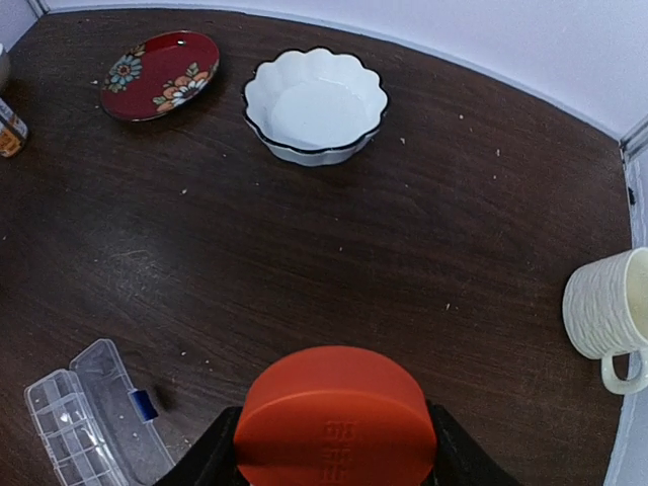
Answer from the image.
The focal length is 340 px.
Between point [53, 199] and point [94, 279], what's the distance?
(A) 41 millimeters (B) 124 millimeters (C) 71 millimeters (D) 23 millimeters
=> B
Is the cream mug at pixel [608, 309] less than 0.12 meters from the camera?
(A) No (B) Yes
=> A
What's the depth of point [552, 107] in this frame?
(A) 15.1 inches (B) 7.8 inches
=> A
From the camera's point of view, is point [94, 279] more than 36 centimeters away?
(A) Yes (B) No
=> B
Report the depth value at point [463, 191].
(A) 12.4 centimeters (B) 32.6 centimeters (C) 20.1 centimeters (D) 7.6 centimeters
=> B
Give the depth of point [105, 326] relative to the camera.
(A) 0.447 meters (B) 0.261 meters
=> B
